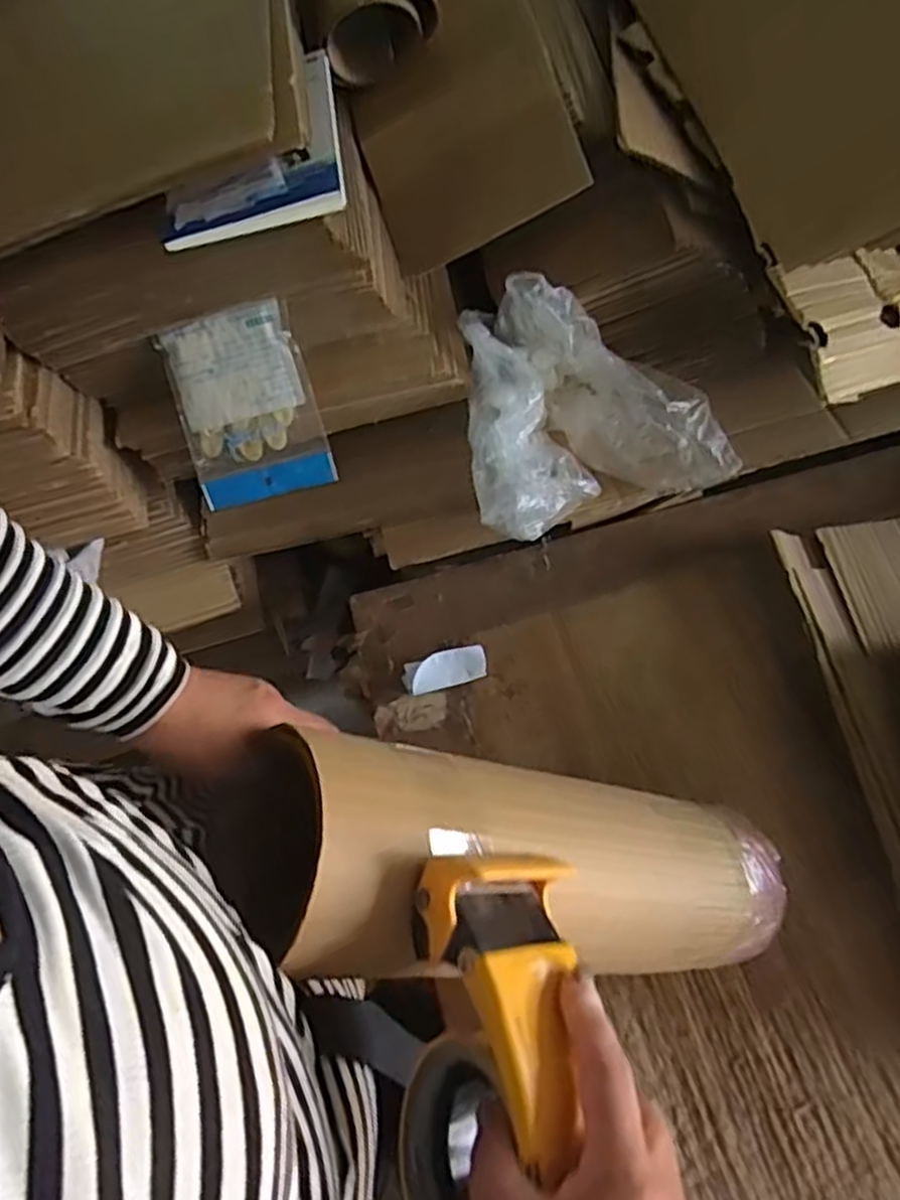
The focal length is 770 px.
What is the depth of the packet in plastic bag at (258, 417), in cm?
76.8
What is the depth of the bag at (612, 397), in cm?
75.7
